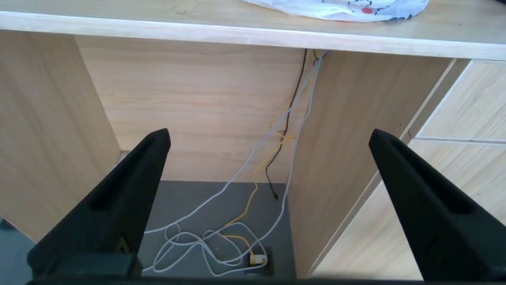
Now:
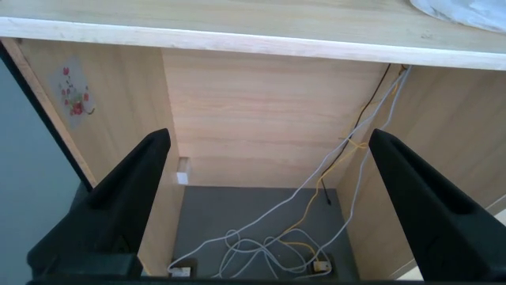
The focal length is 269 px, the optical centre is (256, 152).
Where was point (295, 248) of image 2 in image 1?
[233, 241]
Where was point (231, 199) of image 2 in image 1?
[177, 193]
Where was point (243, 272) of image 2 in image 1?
[176, 265]
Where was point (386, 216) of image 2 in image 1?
[310, 208]
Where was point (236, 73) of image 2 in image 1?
[155, 65]
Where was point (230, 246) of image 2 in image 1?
[168, 239]
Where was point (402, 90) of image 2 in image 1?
[319, 81]
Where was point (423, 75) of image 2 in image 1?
[330, 64]
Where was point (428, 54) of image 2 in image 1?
[137, 22]
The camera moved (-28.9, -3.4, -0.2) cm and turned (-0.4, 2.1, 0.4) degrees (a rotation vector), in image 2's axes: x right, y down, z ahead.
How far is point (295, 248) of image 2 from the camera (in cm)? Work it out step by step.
Same point in image 1: (233, 241)
Lens distortion: small
Corrected for the turn = (233, 241) rotated by (0.4, -2.1, -0.4) degrees = (224, 239)
Disparity in x = 224 - 295 = -71 px
Pixels from centre = 224 - 256 = -32 px
Depth = (focal length * move right - pixels from centre * move ahead) / disparity = (269 * (-28.9) - (-32) * (-0.2)) / (-71) = (-7774.1 - 6.4) / (-71) = -7780.5 / (-71) = 109.6 cm
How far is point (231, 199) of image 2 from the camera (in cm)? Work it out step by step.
Same point in image 1: (177, 193)
Lens distortion: small
Corrected for the turn = (177, 193) rotated by (0.4, -2.1, -0.4) degrees = (167, 192)
Disparity in x = 167 - 231 = -64 px
Pixels from centre = 167 - 256 = -89 px
Depth = (focal length * move right - pixels from centre * move ahead) / disparity = (269 * (-28.9) - (-89) * (-0.2)) / (-64) = (-7774.1 - 17.8) / (-64) = -7791.9 / (-64) = 121.7 cm
